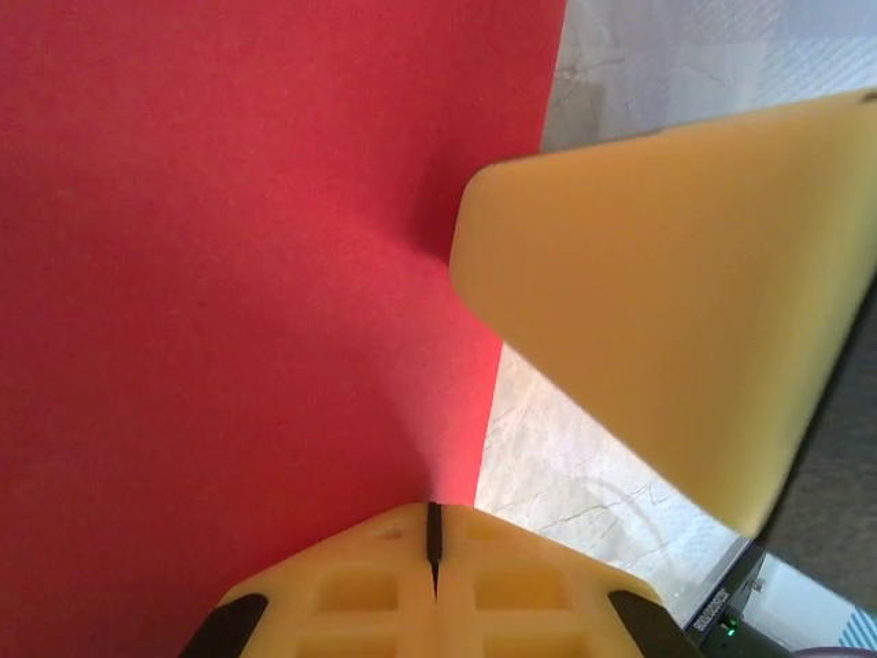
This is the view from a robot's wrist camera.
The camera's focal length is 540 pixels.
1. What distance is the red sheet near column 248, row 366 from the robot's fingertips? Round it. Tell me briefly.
From the fingertips, the distance to the red sheet near column 248, row 366 comes to 5cm.
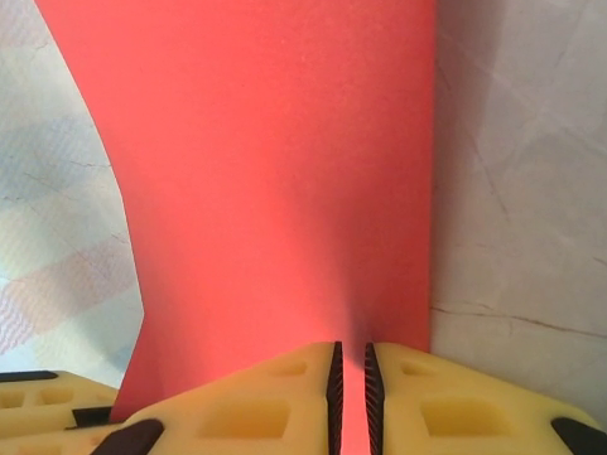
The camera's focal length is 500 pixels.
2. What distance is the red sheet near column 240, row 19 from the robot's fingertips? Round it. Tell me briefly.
From the fingertips, the distance to the red sheet near column 240, row 19 comes to 7cm.
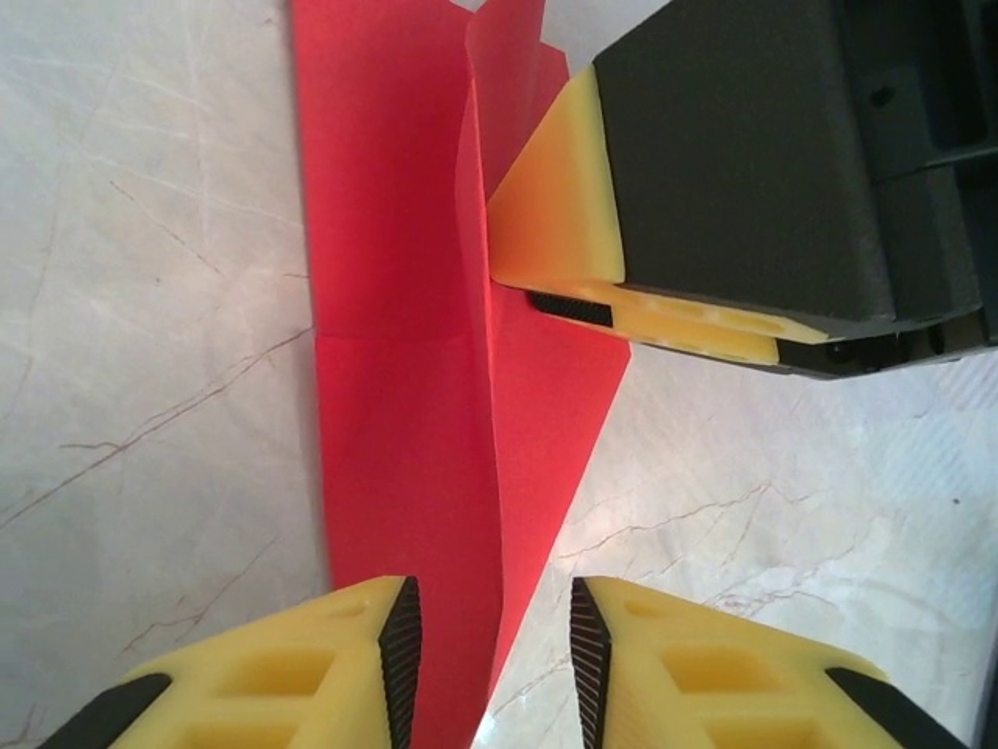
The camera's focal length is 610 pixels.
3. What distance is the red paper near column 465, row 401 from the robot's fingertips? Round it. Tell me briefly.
From the fingertips, the distance to the red paper near column 465, row 401 comes to 5cm.
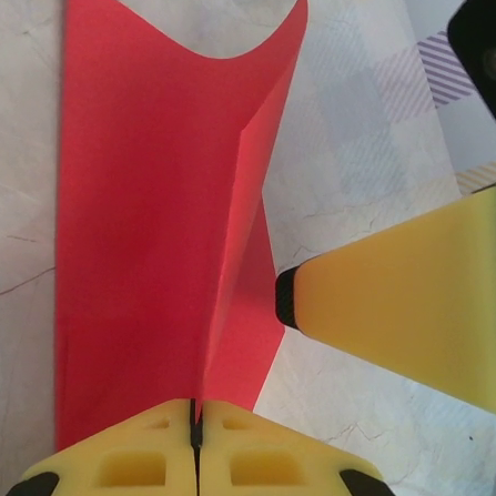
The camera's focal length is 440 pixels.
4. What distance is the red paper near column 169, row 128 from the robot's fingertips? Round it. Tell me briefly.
From the fingertips, the distance to the red paper near column 169, row 128 comes to 9cm.
